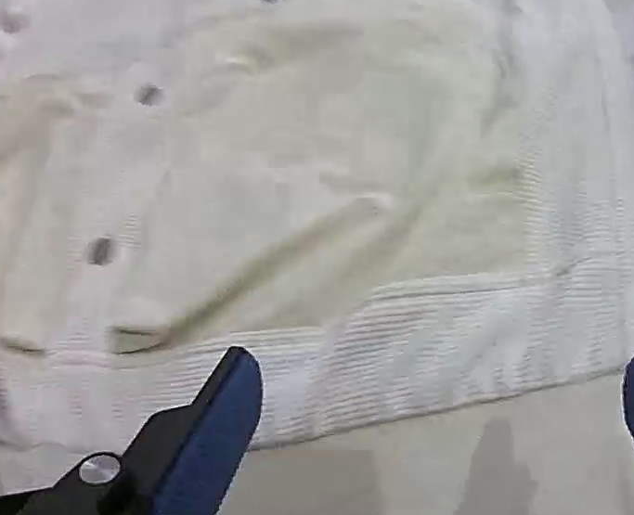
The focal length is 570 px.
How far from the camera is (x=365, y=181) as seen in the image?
29.0 centimetres

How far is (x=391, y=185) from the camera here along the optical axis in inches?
11.16

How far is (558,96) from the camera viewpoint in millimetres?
279

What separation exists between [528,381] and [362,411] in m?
0.073

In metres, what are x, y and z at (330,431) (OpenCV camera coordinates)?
(0.004, 0.077, 0.246)

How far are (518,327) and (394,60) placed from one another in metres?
0.184

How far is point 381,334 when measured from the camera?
0.252 m

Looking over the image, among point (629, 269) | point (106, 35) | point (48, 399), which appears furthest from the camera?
point (106, 35)

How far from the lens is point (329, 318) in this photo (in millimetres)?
265

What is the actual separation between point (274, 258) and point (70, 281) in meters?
0.144

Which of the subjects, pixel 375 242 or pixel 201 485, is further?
pixel 375 242

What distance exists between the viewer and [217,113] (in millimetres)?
360

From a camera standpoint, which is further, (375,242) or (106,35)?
(106,35)

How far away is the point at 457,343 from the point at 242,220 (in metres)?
0.134

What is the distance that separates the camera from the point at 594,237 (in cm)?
23.5

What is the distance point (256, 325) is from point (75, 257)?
14.6cm

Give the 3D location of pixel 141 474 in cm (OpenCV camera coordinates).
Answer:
(-3.0, 3.5, 8.5)

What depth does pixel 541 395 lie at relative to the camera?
21.7cm

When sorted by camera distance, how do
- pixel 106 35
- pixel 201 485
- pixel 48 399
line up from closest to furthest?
pixel 201 485 → pixel 48 399 → pixel 106 35

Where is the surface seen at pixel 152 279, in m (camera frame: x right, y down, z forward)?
(-0.092, 0.013, 0.309)

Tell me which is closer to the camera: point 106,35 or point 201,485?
point 201,485

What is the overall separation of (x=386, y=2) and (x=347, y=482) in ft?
0.986

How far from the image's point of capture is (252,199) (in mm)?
310
